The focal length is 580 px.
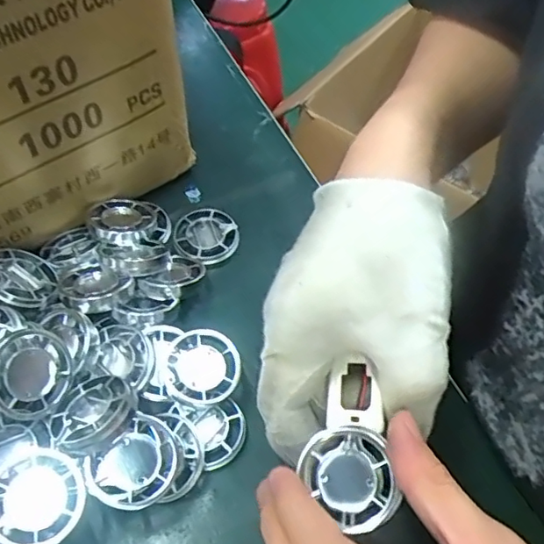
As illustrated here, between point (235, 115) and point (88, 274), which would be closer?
point (88, 274)

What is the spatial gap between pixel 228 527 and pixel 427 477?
0.328 feet

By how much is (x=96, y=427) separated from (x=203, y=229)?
0.481ft

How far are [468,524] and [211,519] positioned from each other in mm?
117

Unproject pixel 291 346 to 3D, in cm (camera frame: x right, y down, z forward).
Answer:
(0.8, 3.0, 23.6)

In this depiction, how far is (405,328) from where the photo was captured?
0.228 metres

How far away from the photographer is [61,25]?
10.08 inches

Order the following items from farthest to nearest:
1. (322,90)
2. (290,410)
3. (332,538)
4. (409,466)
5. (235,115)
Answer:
1. (322,90)
2. (235,115)
3. (290,410)
4. (409,466)
5. (332,538)

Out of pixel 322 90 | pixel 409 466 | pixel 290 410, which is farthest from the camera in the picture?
pixel 322 90

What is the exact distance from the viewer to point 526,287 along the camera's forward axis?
0.270 m

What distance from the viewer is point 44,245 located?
342 millimetres

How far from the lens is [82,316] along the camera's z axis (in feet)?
0.956

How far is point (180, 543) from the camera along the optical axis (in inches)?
10.23

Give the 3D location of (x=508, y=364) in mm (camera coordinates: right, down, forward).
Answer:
(114, 45, 281)

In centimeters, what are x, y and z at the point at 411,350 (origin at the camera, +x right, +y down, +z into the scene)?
(5.5, 3.1, 23.0)

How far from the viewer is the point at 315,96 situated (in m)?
0.970

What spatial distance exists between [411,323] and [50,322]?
0.177 m

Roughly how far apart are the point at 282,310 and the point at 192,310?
0.321 ft

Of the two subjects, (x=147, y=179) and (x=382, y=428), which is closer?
(x=382, y=428)

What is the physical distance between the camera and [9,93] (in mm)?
260

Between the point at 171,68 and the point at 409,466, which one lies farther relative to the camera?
the point at 171,68

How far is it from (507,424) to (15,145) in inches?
10.71

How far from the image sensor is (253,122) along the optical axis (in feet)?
1.395
